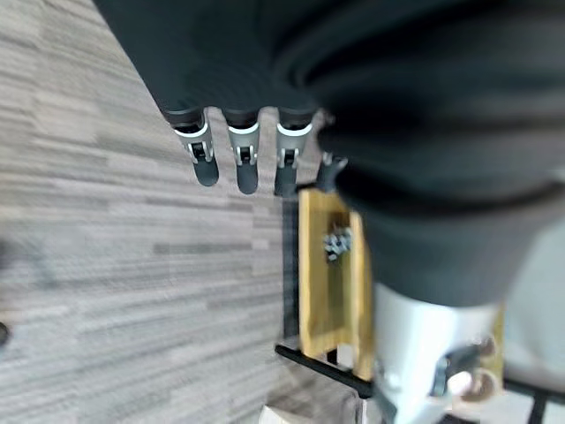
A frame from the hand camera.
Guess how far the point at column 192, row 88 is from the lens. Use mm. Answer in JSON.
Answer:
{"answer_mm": 82}
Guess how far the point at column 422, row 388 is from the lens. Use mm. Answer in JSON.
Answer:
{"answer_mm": 120}
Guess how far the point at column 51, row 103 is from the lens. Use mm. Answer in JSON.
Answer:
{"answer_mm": 522}
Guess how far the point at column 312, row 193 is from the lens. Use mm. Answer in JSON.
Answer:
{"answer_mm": 887}
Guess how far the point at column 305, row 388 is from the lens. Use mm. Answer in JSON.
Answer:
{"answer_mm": 1013}
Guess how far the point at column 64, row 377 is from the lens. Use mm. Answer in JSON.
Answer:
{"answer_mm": 537}
